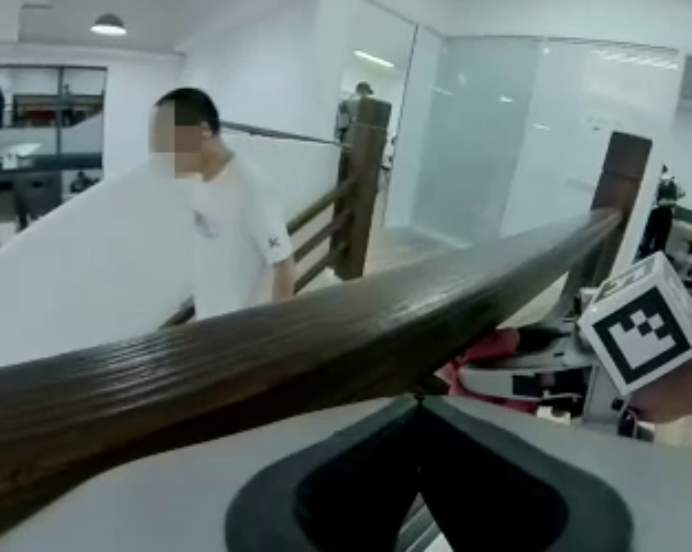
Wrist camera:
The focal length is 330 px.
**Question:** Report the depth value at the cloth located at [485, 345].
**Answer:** 0.288 meters

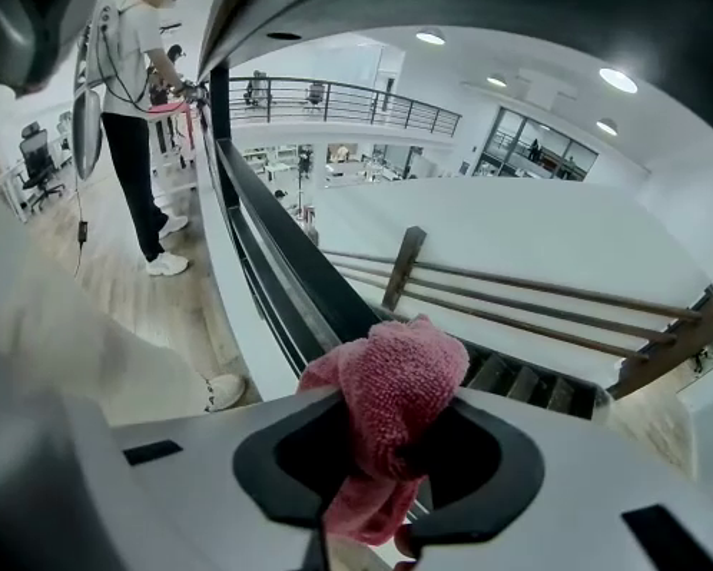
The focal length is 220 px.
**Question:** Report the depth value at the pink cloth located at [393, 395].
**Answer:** 0.079 meters

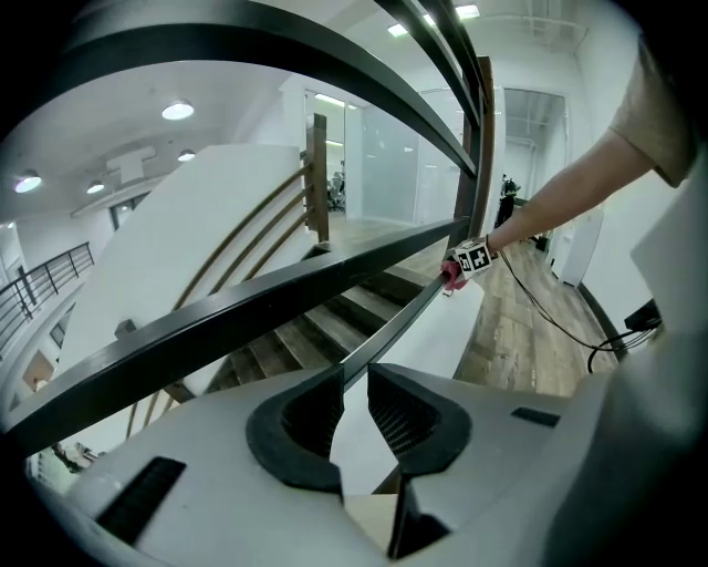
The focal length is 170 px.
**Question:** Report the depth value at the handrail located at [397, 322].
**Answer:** 0.341 meters

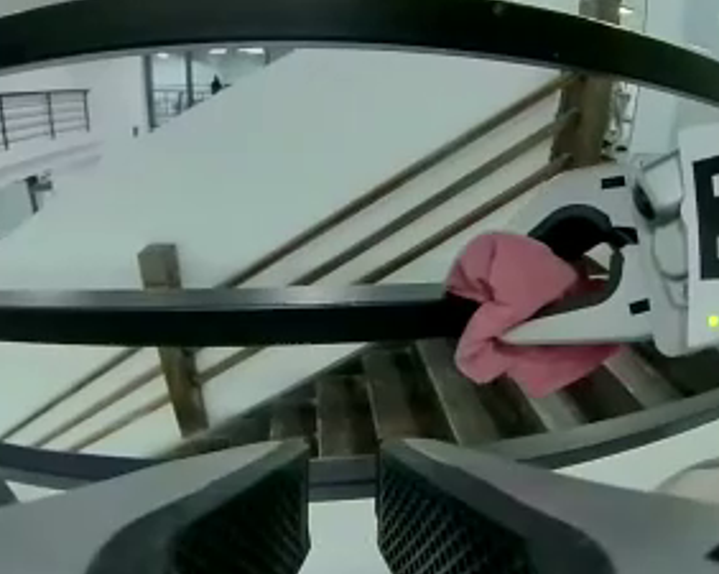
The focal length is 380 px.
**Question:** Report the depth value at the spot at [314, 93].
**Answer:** 1.541 meters

